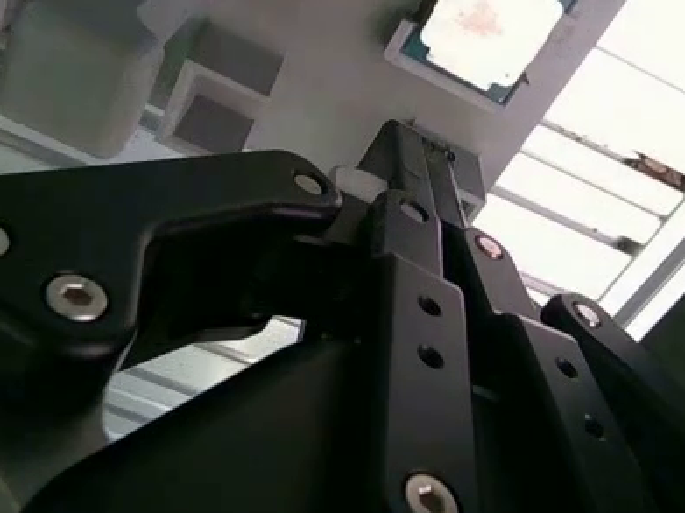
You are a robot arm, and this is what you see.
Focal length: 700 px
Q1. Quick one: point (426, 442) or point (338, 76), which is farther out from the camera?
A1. Measured from the camera, the farther of point (338, 76) and point (426, 442) is point (338, 76).

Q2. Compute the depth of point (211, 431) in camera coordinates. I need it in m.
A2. The camera sees point (211, 431) at a depth of 0.072 m.

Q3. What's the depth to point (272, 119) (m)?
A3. Point (272, 119) appears at a camera distance of 0.298 m.

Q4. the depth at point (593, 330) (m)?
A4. Seen from the camera, point (593, 330) lies at a depth of 0.116 m.

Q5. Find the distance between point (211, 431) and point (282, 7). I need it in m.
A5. The actual distance between point (211, 431) and point (282, 7) is close to 0.228 m.

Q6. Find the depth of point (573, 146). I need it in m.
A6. The photo places point (573, 146) at a depth of 0.303 m.

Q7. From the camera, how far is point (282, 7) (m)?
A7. The depth of point (282, 7) is 0.268 m.

